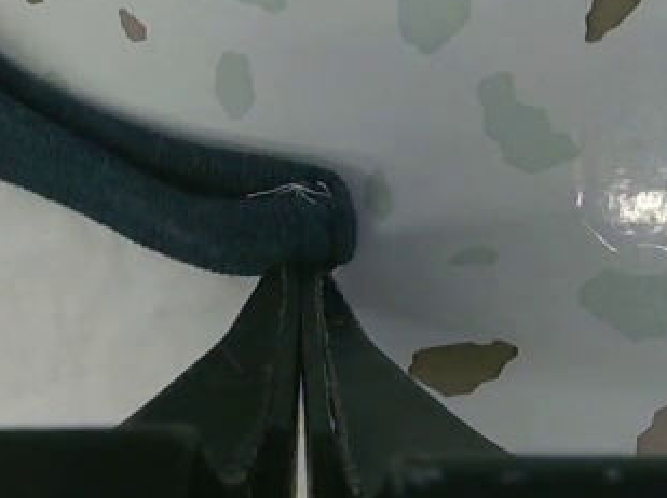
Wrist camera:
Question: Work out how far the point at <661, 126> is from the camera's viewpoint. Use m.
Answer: 0.133 m

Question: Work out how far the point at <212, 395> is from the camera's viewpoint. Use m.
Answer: 0.089 m

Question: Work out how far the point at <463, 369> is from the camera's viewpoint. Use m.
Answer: 0.158 m

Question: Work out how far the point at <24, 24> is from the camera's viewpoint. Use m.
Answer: 0.146 m

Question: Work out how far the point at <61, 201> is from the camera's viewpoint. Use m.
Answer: 0.154 m

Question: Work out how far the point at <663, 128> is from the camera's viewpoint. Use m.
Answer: 0.133 m

